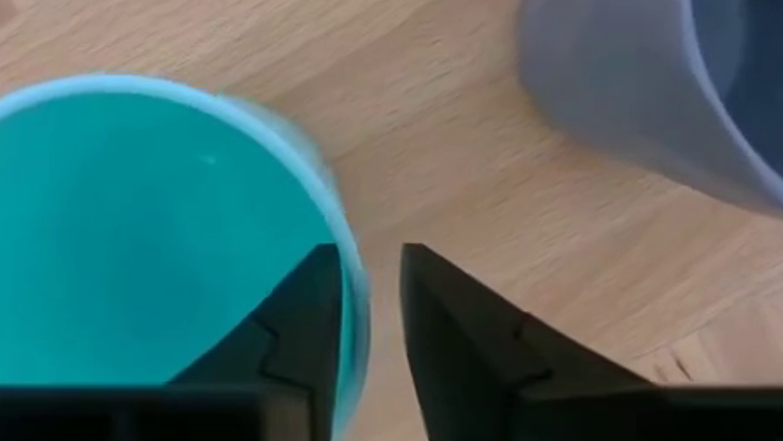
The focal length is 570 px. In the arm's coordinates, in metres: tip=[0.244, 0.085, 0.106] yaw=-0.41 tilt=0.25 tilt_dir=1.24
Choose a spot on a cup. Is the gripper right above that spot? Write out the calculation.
Cup: at (691, 21)
Spot straight below the gripper: (365, 200)
Error right in the picture ≈ 0.042 m
Error up in the picture ≈ 0.043 m
Picture right, in the arm's axes = (cos(yaw), sin(yaw)) = (cos(-0.41), sin(-0.41)) = (0.917, -0.399)
Picture up, in the arm's axes = (-sin(yaw), cos(yaw)) = (0.399, 0.917)
Move = error right × picture right + error up × picture up = 0.042 × (0.917, -0.399) + 0.043 × (0.399, 0.917) = (0.056, 0.023) m
New position = tip + move = (0.244, 0.085) + (0.056, 0.023) = (0.300, 0.108) m
Distance to move = √(0.056² + 0.023²) = 0.061 m
Lined up (within 0.02 m)? 0.061 ≥ 0.02, so no
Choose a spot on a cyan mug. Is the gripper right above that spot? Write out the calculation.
Cyan mug: at (116, 207)
Spot straight below the gripper: (365, 200)
Error right in the picture ≈ -0.072 m
Error up in the picture ≈ 0.001 m
Picture right, in the arm's axes = (cos(yaw), sin(yaw)) = (cos(-0.41), sin(-0.41)) = (0.917, -0.399)
Picture up, in the arm's axes = (-sin(yaw), cos(yaw)) = (0.399, 0.917)
Move = error right × picture right + error up × picture up = -0.072 × (0.917, -0.399) + 0.001 × (0.399, 0.917) = (-0.066, 0.030) m
New position = tip + move = (0.244, 0.085) + (-0.066, 0.030) = (0.178, 0.115) m
Distance to move = √((-0.066)² + 0.030²) = 0.072 m
Lined up (within 0.02 m)? 0.072 ≥ 0.02, so no
